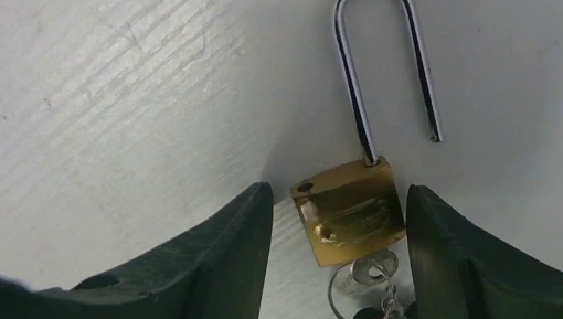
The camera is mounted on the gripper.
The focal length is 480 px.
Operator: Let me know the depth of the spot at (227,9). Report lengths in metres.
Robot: The spot at (227,9) sits 0.132 m from the camera.
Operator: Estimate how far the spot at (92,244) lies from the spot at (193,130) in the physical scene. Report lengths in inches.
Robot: The real-world distance between the spot at (193,130) and the spot at (92,244) is approximately 2.1 in.
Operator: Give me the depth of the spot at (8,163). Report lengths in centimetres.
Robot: The distance from the camera to the spot at (8,163) is 15.6 cm.
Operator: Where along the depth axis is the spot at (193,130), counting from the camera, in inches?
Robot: The range from the camera to the spot at (193,130) is 5.8 in.
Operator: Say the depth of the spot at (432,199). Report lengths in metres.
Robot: The camera is separated from the spot at (432,199) by 0.122 m.
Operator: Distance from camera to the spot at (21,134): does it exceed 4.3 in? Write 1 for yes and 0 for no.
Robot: 1
